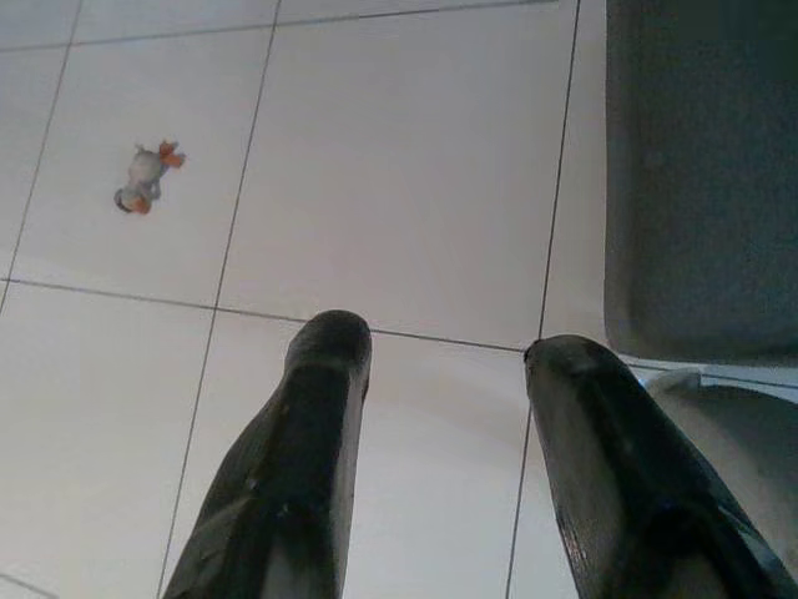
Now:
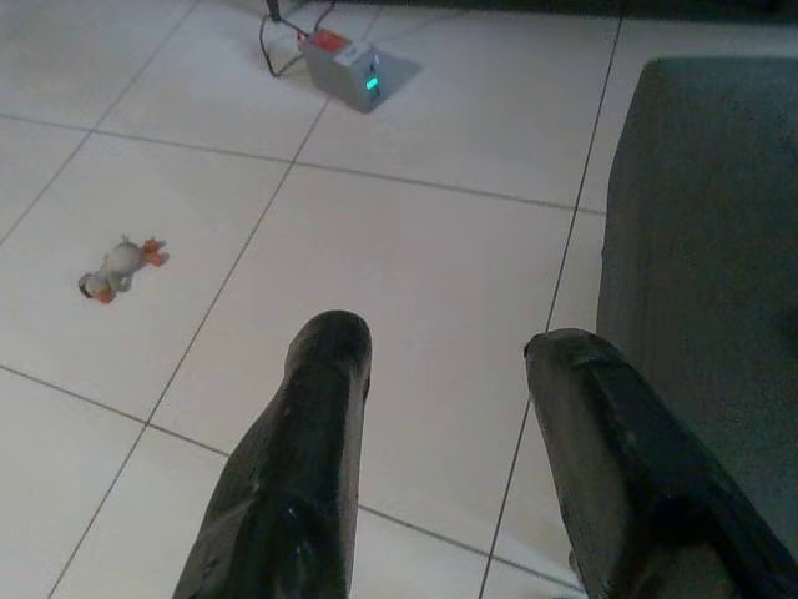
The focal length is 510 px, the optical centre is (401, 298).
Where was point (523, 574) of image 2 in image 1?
hidden
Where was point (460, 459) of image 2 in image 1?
[497, 281]
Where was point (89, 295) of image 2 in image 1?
[127, 209]
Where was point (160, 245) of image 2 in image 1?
[173, 146]
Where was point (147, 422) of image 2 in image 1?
[216, 307]
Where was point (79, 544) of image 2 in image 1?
[193, 414]
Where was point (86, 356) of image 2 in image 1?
[144, 264]
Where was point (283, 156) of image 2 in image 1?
[262, 21]
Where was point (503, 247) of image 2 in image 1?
[506, 64]
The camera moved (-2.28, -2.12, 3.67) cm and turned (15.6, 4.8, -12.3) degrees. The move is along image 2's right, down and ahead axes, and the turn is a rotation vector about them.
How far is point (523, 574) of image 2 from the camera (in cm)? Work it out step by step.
In image 1: hidden, so can't triangulate
Estimated depth ≈ 64.3 cm
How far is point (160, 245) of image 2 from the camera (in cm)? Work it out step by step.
In image 1: (173, 146)
Lens distortion: small
With the camera's turn undone = (173, 146) rotated by (-15.6, -4.8, 12.3) degrees = (157, 237)
Parallax in y = 237 − 245 = -8 px, too small to triangulate
Estimated depth ≈ 97.2 cm
